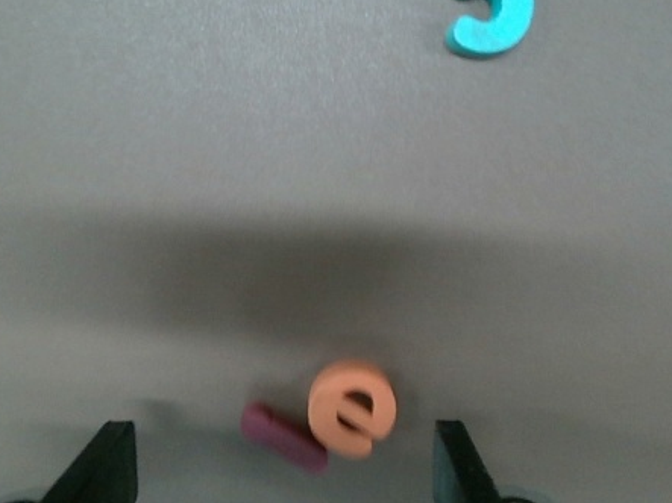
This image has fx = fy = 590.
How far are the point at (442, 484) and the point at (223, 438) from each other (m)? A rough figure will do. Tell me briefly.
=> Looks like 0.07 meters.
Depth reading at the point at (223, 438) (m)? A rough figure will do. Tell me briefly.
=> Its depth is about 0.18 meters.
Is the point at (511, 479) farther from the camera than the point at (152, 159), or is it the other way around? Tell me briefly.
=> It's the point at (511, 479).
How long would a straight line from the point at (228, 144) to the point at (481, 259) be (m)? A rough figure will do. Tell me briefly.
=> Just about 0.08 meters.
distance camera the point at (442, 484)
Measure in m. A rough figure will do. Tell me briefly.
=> Around 0.14 meters.
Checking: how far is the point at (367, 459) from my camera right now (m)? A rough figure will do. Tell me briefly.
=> About 0.18 meters from the camera.
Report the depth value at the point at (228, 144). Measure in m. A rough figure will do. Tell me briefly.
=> Its depth is about 0.16 meters.
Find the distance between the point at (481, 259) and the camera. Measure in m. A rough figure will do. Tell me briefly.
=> Around 0.17 meters.
